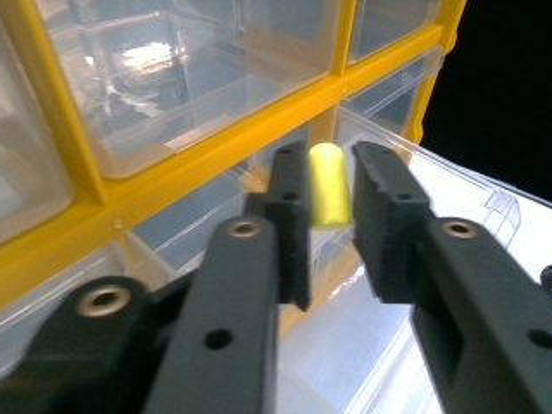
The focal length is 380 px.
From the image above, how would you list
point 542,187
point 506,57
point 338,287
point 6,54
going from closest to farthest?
1. point 6,54
2. point 338,287
3. point 506,57
4. point 542,187

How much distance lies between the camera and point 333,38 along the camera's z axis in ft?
0.548

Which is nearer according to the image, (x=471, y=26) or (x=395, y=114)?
(x=395, y=114)

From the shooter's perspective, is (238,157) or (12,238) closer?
(12,238)

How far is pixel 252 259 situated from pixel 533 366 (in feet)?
0.152

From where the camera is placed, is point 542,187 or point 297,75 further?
point 542,187

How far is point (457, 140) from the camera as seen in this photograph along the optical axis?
119.4 centimetres

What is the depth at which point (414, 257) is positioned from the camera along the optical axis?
8.0 centimetres

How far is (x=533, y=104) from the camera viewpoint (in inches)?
39.25

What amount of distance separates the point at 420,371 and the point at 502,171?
1.074 metres

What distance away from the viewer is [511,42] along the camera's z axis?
38.14 inches

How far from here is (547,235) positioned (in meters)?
0.404

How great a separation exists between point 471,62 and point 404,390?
107.9cm

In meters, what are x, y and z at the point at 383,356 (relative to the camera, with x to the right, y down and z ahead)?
(0.089, 0.122, 0.300)

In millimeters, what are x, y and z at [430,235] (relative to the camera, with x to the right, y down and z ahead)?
(32, 6, 74)

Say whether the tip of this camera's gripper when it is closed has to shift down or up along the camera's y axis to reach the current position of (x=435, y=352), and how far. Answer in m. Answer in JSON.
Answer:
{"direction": "down", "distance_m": 0.033}

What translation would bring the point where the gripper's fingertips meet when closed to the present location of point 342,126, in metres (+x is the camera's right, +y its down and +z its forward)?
(0.021, -0.036, 0.083)

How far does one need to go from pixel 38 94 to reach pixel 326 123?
0.415 feet

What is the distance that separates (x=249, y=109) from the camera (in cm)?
14.8

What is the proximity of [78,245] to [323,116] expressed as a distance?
0.122 metres

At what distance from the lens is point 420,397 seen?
0.911 feet

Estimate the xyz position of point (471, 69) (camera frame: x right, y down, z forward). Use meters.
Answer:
(0.584, -0.410, 1.069)

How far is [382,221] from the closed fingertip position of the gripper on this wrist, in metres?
0.027

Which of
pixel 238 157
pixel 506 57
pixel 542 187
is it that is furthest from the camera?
pixel 542 187

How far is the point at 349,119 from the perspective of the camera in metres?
0.187

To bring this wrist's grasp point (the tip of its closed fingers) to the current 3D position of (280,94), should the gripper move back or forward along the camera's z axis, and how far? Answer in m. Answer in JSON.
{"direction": "forward", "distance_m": 0.050}

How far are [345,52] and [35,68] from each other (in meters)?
0.126
